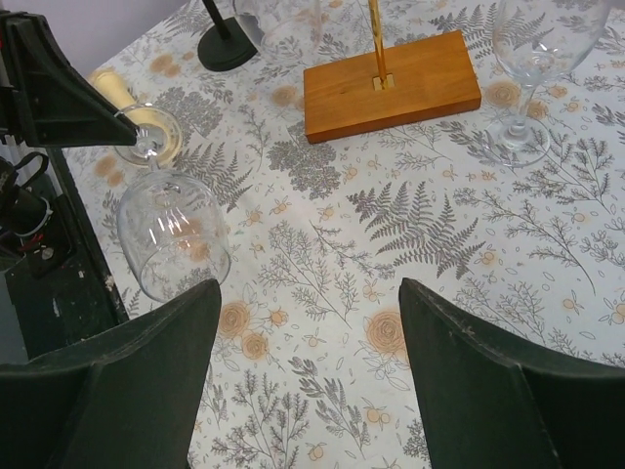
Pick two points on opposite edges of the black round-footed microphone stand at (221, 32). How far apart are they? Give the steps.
True size ≈ 8.0 cm
Edge pixels: (197, 49), (237, 22)
Size in the image = √((237 - 197)² + (49 - 22)²) = 48 px
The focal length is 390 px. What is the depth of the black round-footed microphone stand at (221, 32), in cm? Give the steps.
Distance from the camera = focal length · true size / size in the image = 390 · 8.0 / 48 = 65.0 cm
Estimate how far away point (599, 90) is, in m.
0.422
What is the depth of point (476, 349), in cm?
8.1
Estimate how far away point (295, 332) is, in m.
0.400
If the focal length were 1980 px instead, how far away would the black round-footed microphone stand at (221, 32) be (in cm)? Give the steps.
Distance from the camera = focal length · true size / size in the image = 1980 · 8.0 / 48 = 330.0 cm
